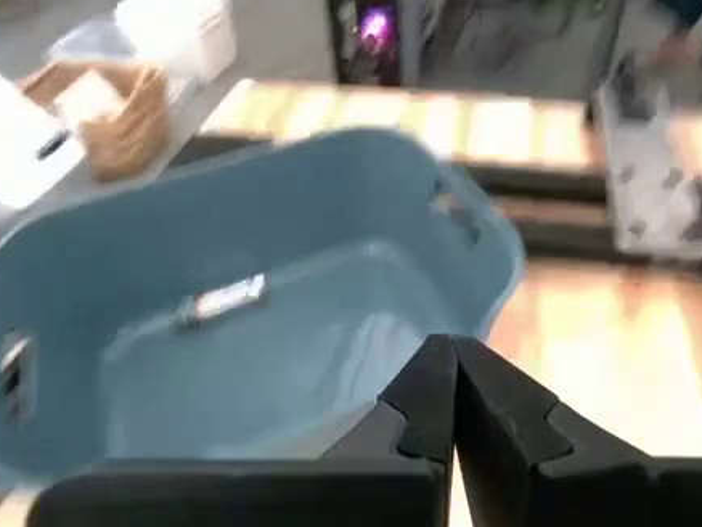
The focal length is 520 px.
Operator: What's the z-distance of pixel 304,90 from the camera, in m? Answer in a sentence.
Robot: Relative to the camera, pixel 304,90 sits at a depth of 0.488 m.
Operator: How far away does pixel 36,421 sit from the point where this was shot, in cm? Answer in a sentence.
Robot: The distance from the camera to pixel 36,421 is 21.2 cm.
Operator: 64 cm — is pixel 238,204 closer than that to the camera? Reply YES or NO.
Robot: YES.
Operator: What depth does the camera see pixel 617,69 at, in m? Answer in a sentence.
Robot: From the lens, pixel 617,69 is about 0.403 m away.
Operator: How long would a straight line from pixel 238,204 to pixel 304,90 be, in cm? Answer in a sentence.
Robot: The segment joining pixel 238,204 and pixel 304,90 has a length of 24.2 cm.
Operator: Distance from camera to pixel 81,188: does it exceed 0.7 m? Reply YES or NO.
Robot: YES.
